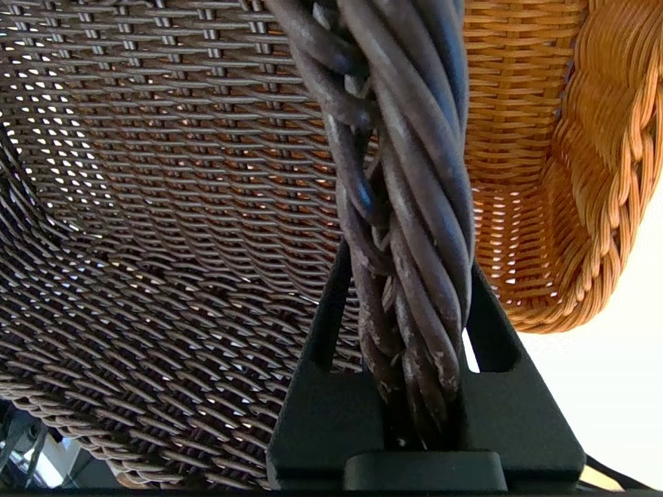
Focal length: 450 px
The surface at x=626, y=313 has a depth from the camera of 0.297 metres.
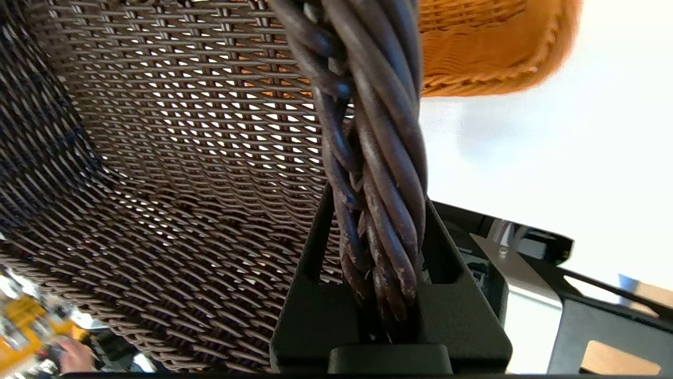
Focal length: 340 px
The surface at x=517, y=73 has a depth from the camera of 0.196 metres.
